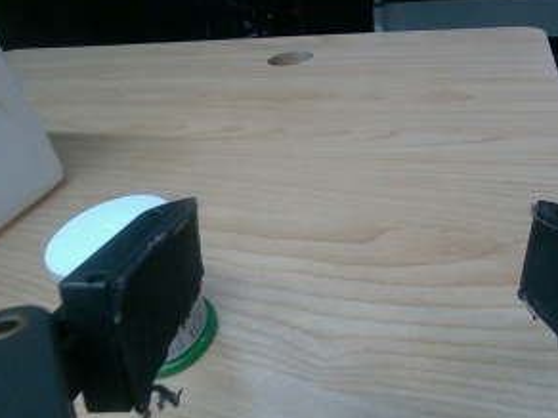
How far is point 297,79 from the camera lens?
38.5 centimetres

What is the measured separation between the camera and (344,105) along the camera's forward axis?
32.1 cm

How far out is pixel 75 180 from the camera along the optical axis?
0.29 metres

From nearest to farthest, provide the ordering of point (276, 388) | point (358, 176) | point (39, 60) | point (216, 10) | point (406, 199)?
point (276, 388), point (406, 199), point (358, 176), point (39, 60), point (216, 10)

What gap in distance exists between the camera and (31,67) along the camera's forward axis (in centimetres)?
58.4

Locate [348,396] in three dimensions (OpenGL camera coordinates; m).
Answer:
(0.023, -0.061, -0.135)

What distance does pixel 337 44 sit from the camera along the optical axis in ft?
1.50

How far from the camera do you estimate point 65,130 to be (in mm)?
374

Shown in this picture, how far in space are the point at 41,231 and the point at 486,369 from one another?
238mm

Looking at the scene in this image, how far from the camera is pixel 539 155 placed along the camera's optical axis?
22.3 cm

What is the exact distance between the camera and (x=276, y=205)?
229mm

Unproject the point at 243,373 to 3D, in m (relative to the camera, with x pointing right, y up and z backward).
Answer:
(-0.012, -0.058, -0.149)

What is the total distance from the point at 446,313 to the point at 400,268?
0.03m

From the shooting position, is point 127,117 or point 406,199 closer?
point 406,199

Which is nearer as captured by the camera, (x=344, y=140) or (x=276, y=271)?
(x=276, y=271)

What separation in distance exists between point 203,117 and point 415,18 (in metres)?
1.27

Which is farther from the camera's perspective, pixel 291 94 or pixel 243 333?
pixel 291 94

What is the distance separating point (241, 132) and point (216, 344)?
0.605ft

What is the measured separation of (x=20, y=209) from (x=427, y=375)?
0.24m

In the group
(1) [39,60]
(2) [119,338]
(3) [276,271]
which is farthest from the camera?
(1) [39,60]

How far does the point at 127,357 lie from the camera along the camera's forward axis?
0.07 meters

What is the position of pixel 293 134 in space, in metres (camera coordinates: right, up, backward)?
(0.011, 0.053, -0.295)

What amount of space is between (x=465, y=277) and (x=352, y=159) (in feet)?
0.37
